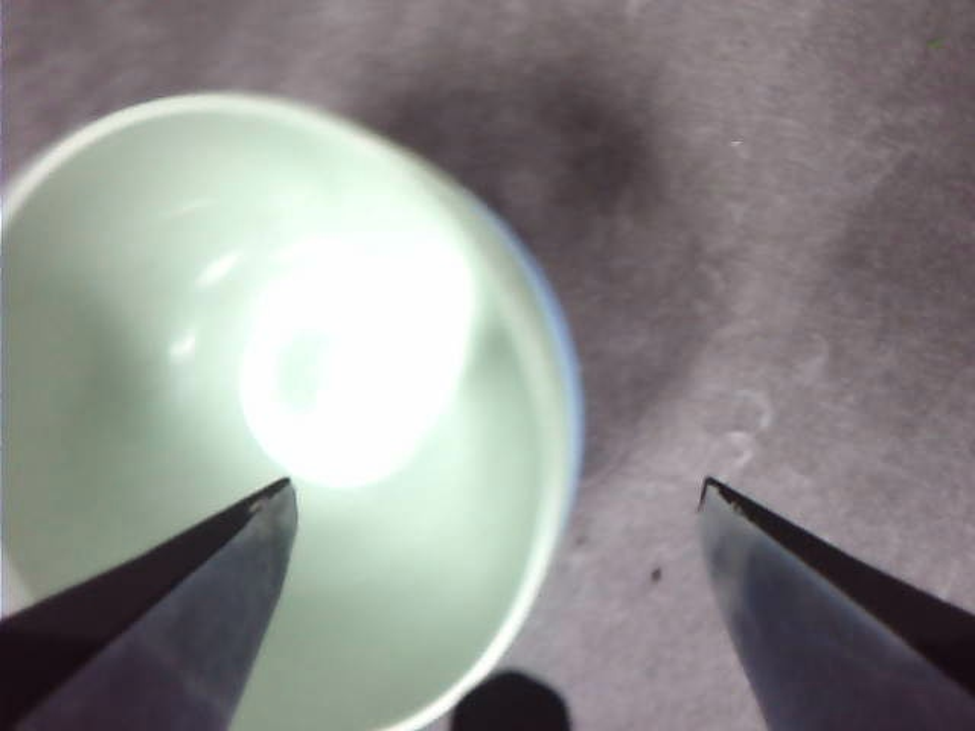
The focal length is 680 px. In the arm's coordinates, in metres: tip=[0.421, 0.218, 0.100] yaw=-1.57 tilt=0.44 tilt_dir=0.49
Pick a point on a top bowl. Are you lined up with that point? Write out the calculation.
Top bowl: pixel (276, 396)
Spot straight below the gripper: (525, 473)
Gap right in the picture ≈ -0.086 m
Gap up in the picture ≈ 0.016 m
Picture right, in the arm's axes = (cos(yaw), sin(yaw)) = (cos(-1.57), sin(-1.57)) = (0.001, -1.000)
Picture up, in the arm's axes = (-sin(yaw), cos(yaw)) = (1.000, 0.001)
Move = gap right * picture right + gap up * picture up = -0.086 * (0.001, -1.000) + 0.016 * (1.000, 0.001) = (0.016, 0.086) m
Target = tip + move = (0.421, 0.218) + (0.016, 0.086) = (0.437, 0.304) m
Distance to move = sqrt(0.016^2 + 0.086^2) = 0.087 m
Lined up (within 0.02 m)? 0.087 >= 0.02, so no
